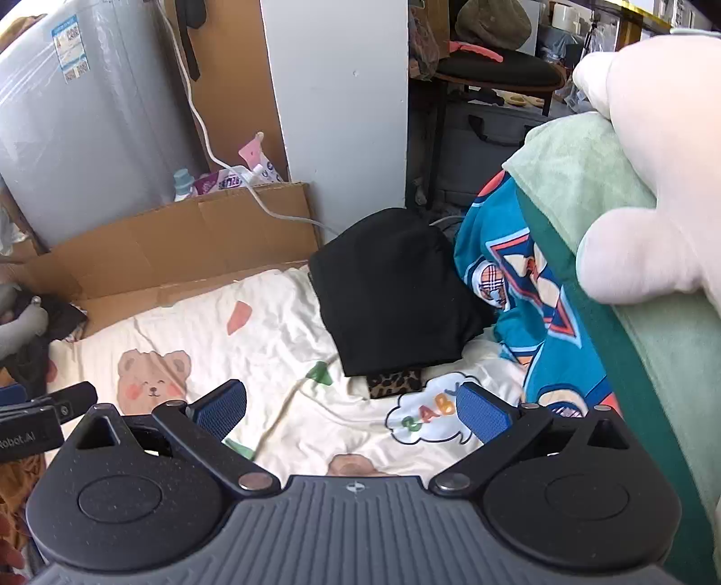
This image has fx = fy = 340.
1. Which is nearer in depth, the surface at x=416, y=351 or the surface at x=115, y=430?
surface at x=115, y=430
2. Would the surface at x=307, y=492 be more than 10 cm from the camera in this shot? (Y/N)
N.
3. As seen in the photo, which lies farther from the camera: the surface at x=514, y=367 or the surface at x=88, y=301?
surface at x=88, y=301
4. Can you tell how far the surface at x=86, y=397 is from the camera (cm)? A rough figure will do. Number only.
17
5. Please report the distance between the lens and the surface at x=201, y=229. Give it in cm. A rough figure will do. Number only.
67
